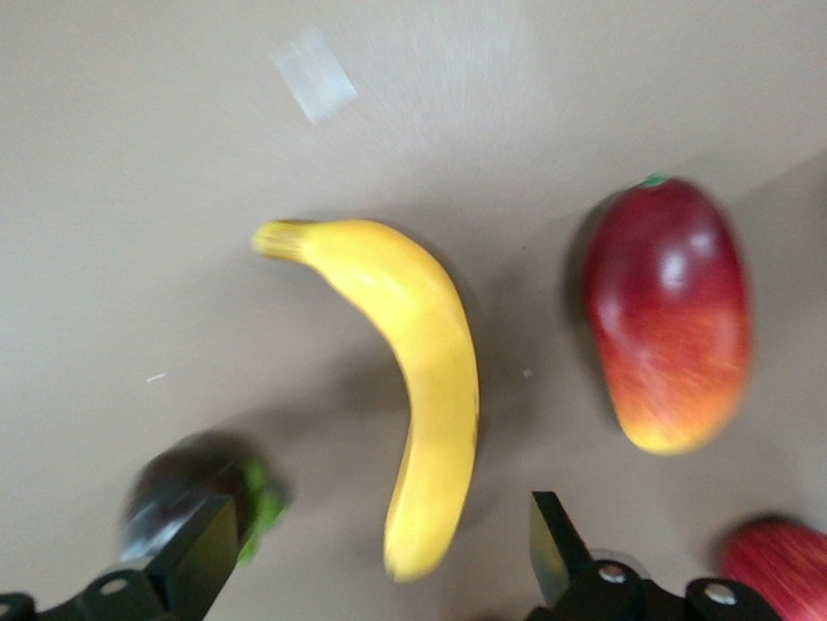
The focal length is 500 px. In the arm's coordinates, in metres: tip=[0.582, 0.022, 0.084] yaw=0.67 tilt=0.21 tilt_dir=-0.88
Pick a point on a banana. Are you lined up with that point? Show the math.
Banana: at (427, 375)
Going straight down, the gripper lands at: (395, 385)
Offset right in the image ≈ 0.015 m
Offset up in the image ≈ 0.020 m
Image right, in the arm's axes = (cos(yaw), sin(yaw)) = (cos(0.67), sin(0.67)) = (0.784, 0.621)
Image up, in the arm's axes = (-sin(yaw), cos(yaw)) = (-0.621, 0.784)
Move = offset right × image right + offset up × image up = 0.015 × (0.784, 0.621) + 0.020 × (-0.621, 0.784) = (-0.001, 0.025) m
Target = tip + move = (0.582, 0.022) + (-0.001, 0.025) = (0.581, 0.047) m
Distance to move = √((-0.001)² + 0.025²) = 0.025 m
Lined up (within 0.02 m)? 0.025 ≥ 0.02, so no
